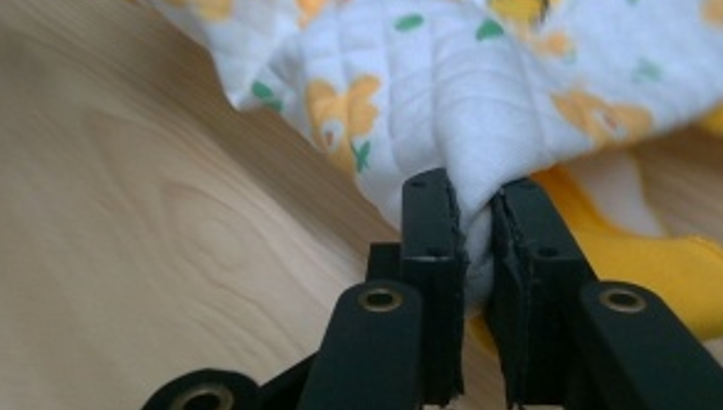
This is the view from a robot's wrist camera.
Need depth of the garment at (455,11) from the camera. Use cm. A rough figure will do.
The depth is 16 cm.

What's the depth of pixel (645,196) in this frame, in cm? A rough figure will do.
About 17 cm from the camera.

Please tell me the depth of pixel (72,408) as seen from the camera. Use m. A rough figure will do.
About 0.16 m.

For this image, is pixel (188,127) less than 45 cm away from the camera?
yes

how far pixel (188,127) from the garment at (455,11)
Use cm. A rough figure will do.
11 cm

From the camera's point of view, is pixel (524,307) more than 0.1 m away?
no

